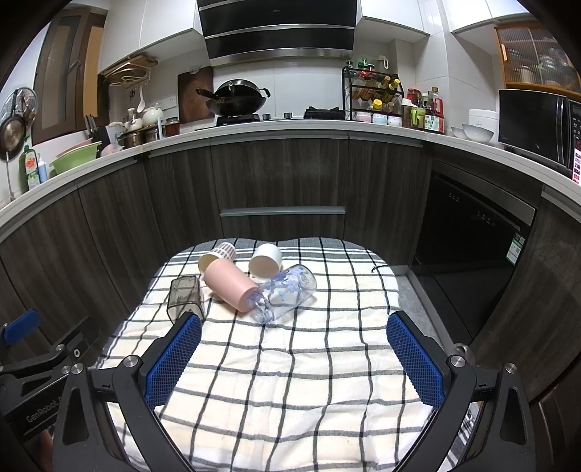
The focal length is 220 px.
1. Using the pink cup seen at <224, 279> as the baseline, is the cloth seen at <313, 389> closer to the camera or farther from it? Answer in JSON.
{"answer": "closer"}
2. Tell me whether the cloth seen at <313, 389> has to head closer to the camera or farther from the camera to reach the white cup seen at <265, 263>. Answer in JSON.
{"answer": "farther"}
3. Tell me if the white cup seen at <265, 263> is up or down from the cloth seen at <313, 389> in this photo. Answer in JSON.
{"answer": "up"}
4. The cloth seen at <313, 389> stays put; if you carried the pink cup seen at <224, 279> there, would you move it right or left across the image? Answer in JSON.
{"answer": "right"}
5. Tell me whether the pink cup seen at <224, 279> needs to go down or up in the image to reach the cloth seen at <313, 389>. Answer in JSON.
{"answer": "down"}
